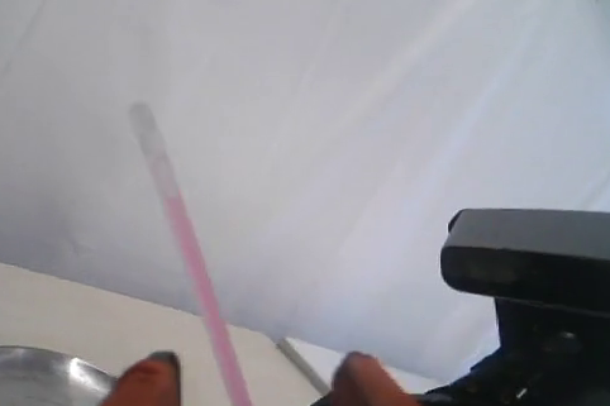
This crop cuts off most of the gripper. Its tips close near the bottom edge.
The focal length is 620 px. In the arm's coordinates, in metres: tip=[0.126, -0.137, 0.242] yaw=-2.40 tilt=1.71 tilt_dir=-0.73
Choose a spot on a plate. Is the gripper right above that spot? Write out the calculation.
Plate: at (4, 402)
Going straight down, the gripper lands: below the image
Gap right in the image ≈ -0.063 m
Gap up in the image ≈ 0.346 m
Image right, in the arm's axes = (cos(yaw), sin(yaw)) = (cos(-2.40), sin(-2.40)) = (-0.737, -0.675)
Image up, in the arm's axes = (-sin(yaw), cos(yaw)) = (0.675, -0.737)
Move = gap right × image right + gap up × image up = -0.063 × (-0.737, -0.675) + 0.346 × (0.675, -0.737) = (0.280, -0.212) m
New position = tip + move = (0.126, -0.137) + (0.280, -0.212) = (0.406, -0.349) m
Length of the move = √(0.280² + (-0.212)²) = 0.351 m
Lined up (within 0.02 m)? 0.351 ≥ 0.02, so no
